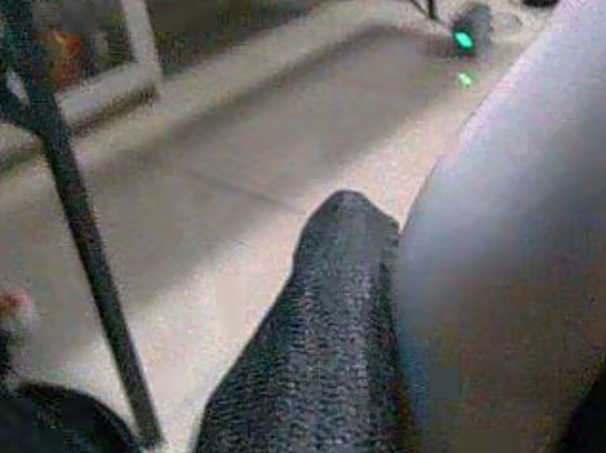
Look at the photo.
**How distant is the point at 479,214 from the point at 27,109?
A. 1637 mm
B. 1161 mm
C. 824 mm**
C.

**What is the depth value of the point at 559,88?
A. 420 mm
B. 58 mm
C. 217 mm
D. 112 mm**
B.

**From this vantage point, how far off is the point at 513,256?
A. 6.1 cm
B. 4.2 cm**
A.

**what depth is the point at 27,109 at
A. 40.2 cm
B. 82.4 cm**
B.

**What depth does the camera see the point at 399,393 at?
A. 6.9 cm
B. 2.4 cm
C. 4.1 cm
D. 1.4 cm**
A.

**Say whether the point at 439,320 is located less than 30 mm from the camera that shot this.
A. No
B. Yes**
A.

